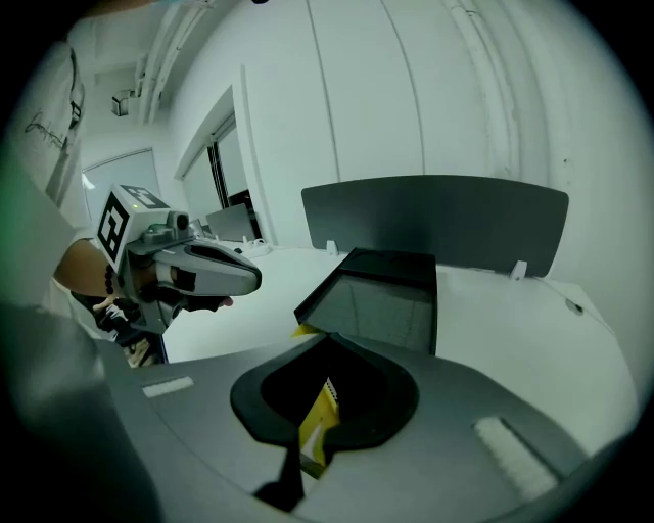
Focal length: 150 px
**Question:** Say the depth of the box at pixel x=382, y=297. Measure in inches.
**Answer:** 10.0 in

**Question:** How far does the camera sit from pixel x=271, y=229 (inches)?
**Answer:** 33.7 in

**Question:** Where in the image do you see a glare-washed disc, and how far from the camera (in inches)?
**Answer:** no glare-washed disc in view

